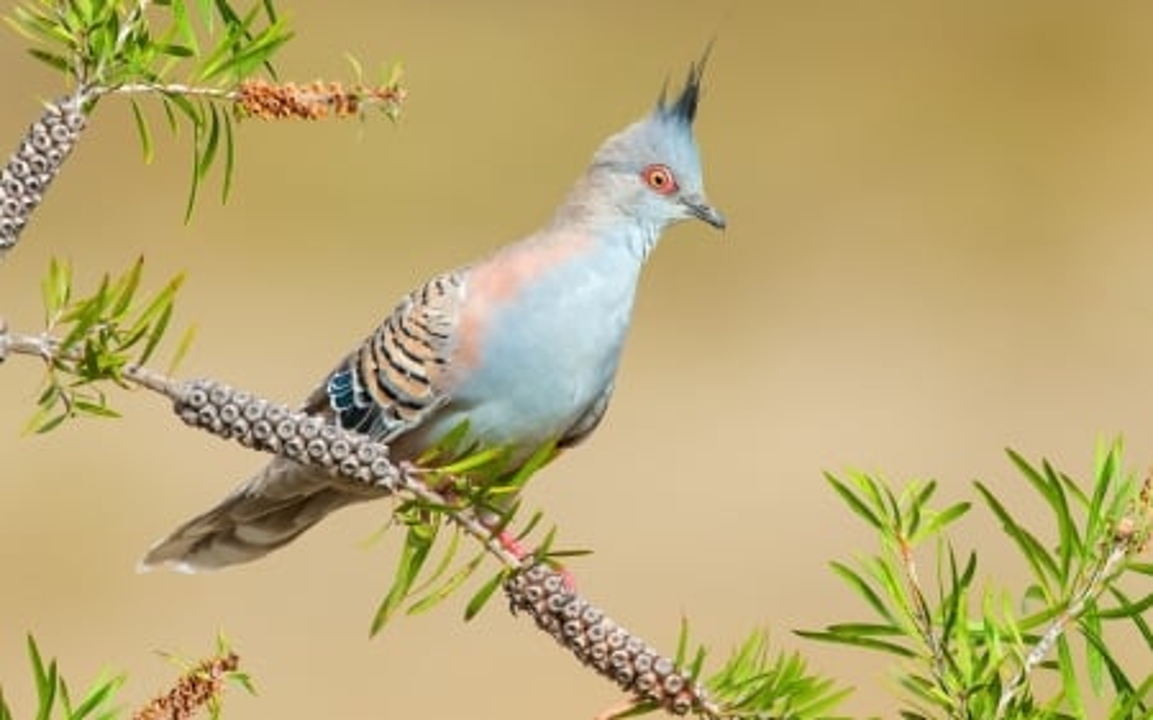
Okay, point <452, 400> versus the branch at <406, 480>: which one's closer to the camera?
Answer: branch at <406, 480>
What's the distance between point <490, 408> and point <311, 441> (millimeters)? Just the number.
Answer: 626
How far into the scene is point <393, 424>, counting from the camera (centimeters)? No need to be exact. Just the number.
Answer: 188
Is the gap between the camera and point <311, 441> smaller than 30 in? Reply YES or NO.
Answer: NO.
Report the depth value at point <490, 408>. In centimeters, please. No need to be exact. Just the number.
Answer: 188
